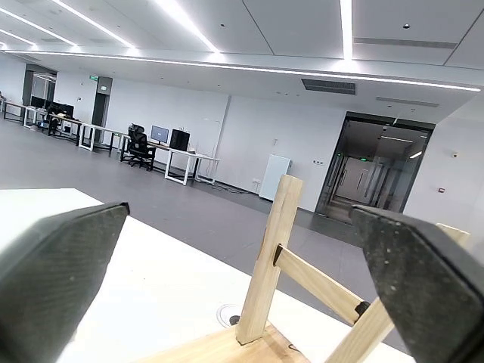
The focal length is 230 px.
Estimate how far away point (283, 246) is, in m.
0.28
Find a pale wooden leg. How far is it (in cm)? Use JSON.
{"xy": [254, 314], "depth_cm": 28.7}
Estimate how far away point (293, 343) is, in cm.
31.6
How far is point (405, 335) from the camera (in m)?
0.06
